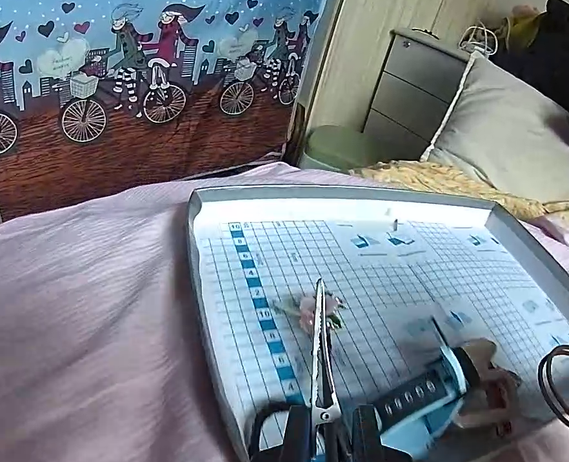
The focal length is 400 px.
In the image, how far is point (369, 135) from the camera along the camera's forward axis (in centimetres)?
119.5

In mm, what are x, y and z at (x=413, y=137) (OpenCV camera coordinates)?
(357, -279, 1077)

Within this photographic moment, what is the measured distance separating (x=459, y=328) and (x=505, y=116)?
598 millimetres

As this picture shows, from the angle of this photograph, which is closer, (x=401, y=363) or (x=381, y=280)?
(x=401, y=363)

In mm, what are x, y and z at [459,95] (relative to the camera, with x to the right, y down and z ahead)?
(358, -307, 758)

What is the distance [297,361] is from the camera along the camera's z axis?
23.4cm

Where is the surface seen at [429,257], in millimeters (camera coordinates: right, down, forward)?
(135, 21, 352)

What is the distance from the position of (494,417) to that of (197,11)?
0.808m

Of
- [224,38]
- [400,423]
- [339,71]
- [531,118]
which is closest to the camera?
[400,423]

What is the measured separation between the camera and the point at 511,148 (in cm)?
66.6

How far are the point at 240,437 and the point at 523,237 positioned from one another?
0.381 m

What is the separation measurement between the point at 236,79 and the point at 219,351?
774 mm

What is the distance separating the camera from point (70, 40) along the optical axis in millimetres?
591

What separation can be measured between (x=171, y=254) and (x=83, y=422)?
141mm

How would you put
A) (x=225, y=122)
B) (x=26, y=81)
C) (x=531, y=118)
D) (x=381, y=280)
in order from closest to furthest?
(x=381, y=280) → (x=26, y=81) → (x=531, y=118) → (x=225, y=122)

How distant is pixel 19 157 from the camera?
2.192 ft

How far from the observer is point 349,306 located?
0.920 feet

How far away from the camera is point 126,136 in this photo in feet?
2.578

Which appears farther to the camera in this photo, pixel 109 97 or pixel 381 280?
pixel 109 97

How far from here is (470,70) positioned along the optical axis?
0.769 meters

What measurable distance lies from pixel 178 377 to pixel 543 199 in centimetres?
69.5

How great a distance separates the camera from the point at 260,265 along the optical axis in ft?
0.985

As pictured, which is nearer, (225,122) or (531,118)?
(531,118)
